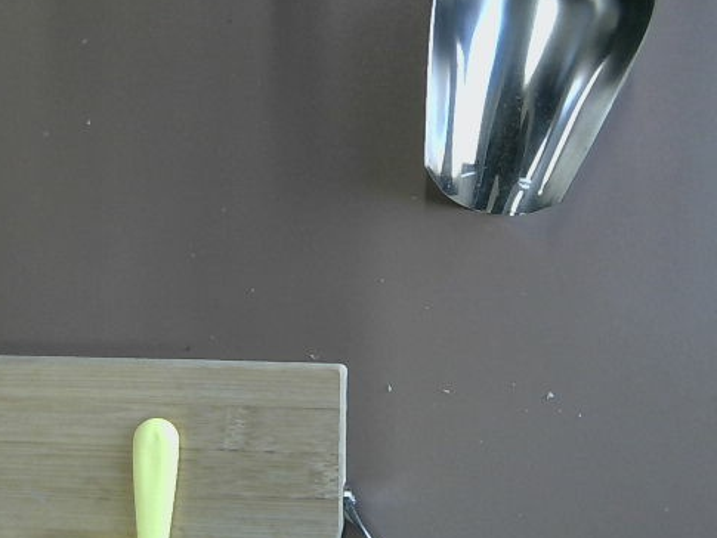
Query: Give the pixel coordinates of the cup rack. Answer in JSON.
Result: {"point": null}
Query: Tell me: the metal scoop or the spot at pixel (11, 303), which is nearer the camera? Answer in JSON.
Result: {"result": "metal scoop"}
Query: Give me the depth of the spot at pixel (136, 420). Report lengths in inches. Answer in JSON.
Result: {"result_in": 13.6}
